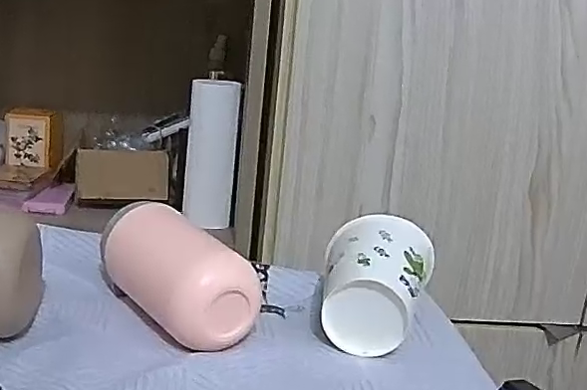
**Camera's view: is leftward or rightward the way to push the pink cup at pixel (x=180, y=287) so it ends up touching the small white cup at pixel (x=372, y=287)?**
rightward

**For someone standing behind the camera and looking the same way, is the pink cup at pixel (x=180, y=287) to their right or left?**
left

